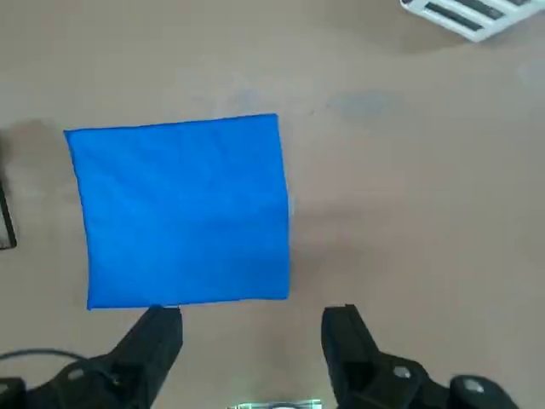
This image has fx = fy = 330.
Operator: From this photo, how wide is the blue towel?
[A] 0.191 meters
[B] 1.523 meters
[C] 0.381 meters
[D] 0.762 meters
Robot: C
Operator: Estimate the camera's range to the blue towel.
[A] 0.887 meters
[B] 0.609 meters
Robot: B
